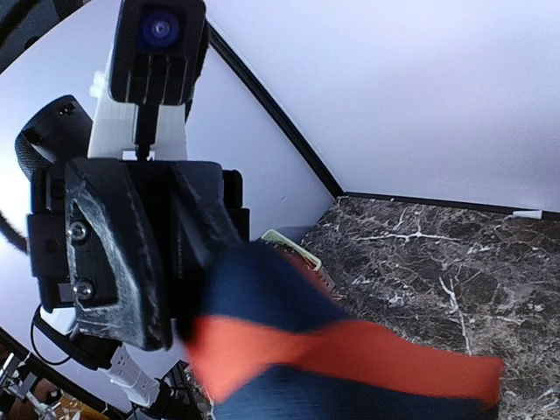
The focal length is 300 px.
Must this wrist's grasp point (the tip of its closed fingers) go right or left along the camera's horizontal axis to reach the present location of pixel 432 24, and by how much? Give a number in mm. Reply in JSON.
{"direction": "right", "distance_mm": 239}

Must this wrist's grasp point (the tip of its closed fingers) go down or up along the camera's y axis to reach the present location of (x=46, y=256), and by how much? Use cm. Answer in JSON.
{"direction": "up", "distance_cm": 3.2}

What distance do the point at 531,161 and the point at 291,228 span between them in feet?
2.23

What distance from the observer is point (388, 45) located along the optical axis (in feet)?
1.43

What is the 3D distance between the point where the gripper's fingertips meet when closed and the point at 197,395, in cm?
70.2

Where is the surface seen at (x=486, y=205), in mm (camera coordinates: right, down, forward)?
(451, -12, 520)

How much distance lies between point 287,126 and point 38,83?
710 mm

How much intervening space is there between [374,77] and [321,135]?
30.0 centimetres

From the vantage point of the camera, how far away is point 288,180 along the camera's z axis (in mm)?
899

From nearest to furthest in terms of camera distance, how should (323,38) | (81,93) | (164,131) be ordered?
(164,131) → (323,38) → (81,93)

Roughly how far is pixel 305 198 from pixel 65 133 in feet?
2.67

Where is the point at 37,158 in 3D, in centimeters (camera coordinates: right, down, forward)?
(-15.1, -3.3, 15.0)

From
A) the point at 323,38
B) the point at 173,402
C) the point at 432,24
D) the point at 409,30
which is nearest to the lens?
the point at 432,24

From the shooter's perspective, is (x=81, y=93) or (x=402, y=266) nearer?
(x=402, y=266)

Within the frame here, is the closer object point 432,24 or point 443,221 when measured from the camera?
point 432,24

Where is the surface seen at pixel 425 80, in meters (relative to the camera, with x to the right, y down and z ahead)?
(0.264, -0.222, 0.435)

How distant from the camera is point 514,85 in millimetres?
309

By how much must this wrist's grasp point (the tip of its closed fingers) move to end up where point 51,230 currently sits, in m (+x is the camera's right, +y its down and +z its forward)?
(-0.098, -0.043, 0.014)

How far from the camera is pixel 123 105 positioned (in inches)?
4.53

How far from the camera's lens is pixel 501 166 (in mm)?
430

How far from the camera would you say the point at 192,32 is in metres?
0.11

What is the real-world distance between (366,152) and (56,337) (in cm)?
74.9

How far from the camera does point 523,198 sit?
0.43 metres

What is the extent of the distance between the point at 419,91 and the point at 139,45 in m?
0.50

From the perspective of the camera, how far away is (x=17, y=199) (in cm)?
56.2

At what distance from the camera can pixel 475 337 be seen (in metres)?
0.35

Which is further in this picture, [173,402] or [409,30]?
[173,402]
